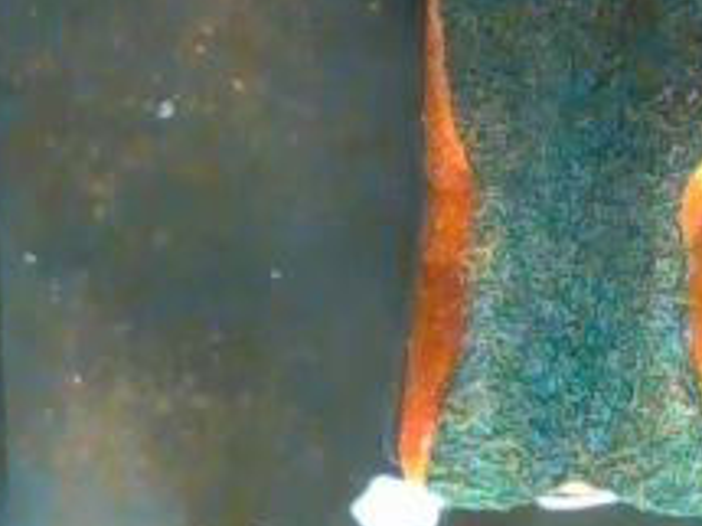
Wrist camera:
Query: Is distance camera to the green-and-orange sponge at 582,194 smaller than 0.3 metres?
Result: Yes
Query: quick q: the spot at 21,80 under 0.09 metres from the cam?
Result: No
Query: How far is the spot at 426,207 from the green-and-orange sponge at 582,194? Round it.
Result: 0.04 metres
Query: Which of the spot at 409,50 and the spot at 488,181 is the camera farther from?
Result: The spot at 409,50
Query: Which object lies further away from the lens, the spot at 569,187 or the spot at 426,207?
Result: The spot at 426,207
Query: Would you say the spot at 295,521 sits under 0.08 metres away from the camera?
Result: No
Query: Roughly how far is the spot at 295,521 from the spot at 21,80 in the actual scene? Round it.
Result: 0.08 metres
